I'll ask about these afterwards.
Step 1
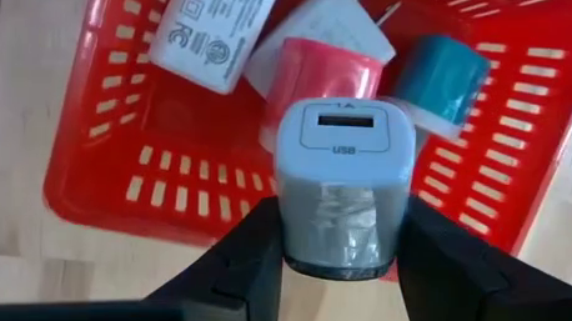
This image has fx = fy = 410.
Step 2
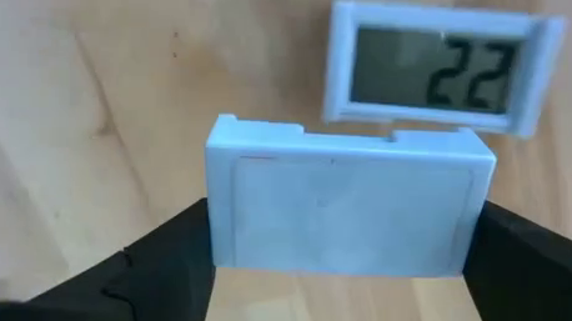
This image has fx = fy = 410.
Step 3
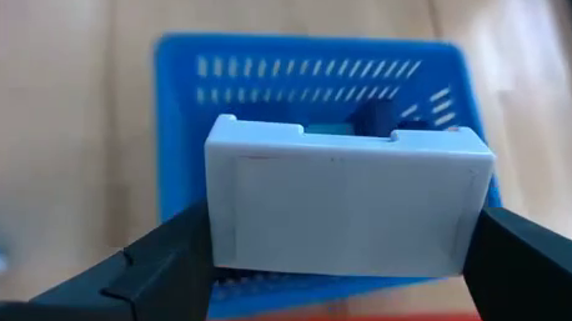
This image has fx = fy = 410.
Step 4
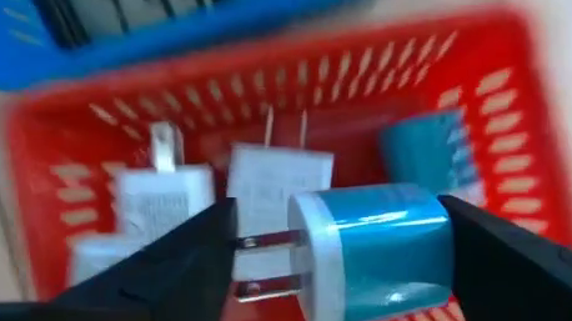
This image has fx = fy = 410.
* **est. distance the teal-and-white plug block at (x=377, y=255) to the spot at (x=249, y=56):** 0.064m
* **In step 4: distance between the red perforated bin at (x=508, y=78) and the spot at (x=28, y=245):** 0.149m
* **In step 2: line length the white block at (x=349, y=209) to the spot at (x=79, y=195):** 0.121m
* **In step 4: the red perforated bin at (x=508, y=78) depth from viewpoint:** 0.125m
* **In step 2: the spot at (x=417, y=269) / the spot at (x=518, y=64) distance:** 0.067m
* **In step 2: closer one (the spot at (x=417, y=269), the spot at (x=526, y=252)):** The spot at (x=526, y=252)
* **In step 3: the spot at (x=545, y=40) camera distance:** 0.313m
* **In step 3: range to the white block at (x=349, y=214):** 0.089m
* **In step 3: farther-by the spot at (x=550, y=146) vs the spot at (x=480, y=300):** 0.194m
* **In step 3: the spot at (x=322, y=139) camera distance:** 0.087m
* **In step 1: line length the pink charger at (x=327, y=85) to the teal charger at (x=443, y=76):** 0.057m
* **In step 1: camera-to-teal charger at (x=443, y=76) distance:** 0.150m
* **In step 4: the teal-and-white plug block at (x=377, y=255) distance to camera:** 0.095m
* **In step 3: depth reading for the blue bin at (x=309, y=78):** 0.210m
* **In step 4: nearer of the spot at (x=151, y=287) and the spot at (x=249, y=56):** The spot at (x=151, y=287)
